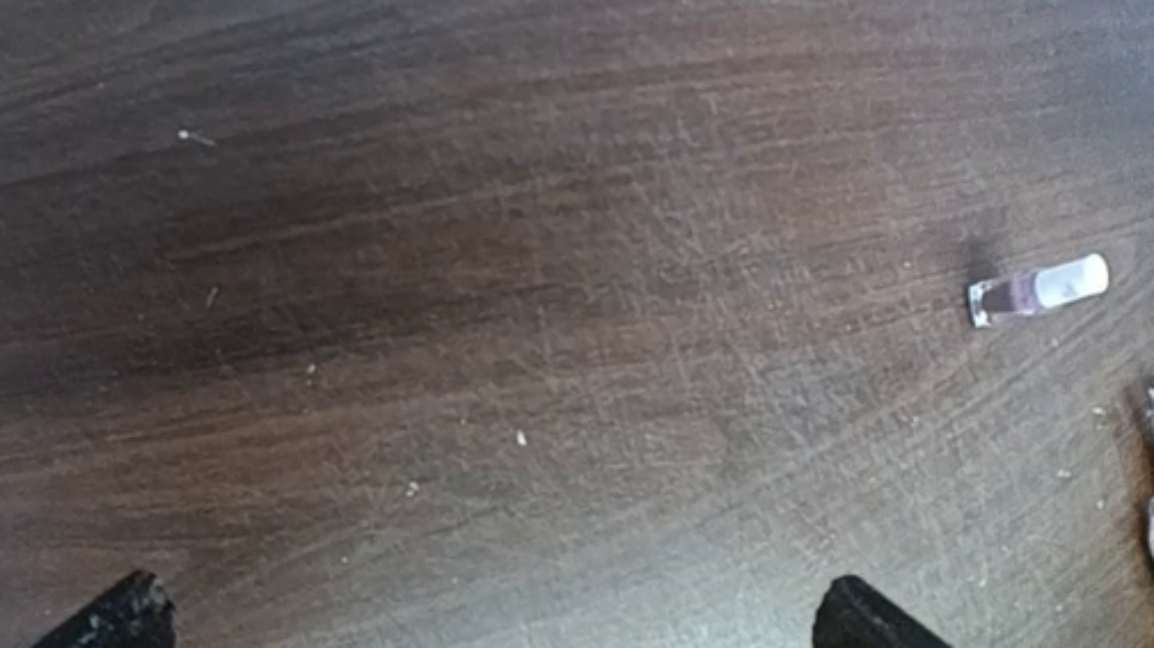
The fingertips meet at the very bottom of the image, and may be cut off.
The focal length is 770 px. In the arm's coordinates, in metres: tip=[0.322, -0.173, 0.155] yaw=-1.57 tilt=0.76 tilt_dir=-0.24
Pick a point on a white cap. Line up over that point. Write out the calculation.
White cap: pixel (1079, 278)
Where the gripper would land: (391, 538)
Gap right in the picture ≈ 0.268 m
Gap up in the picture ≈ 0.083 m
Picture right, in the arm's axes = (cos(yaw), sin(yaw)) = (cos(-1.57), sin(-1.57)) = (0.001, -1.000)
Picture up, in the arm's axes = (-sin(yaw), cos(yaw)) = (1.000, 0.001)
Move = gap right × picture right + gap up × picture up = 0.268 × (0.001, -1.000) + 0.083 × (1.000, 0.001) = (0.083, -0.268) m
New position = tip + move = (0.322, -0.173) + (0.083, -0.268) = (0.405, -0.441) m
Distance to move = √(0.083² + (-0.268)²) = 0.281 m
Already lined up (within 0.02 m)? 0.281 ≥ 0.02, so no
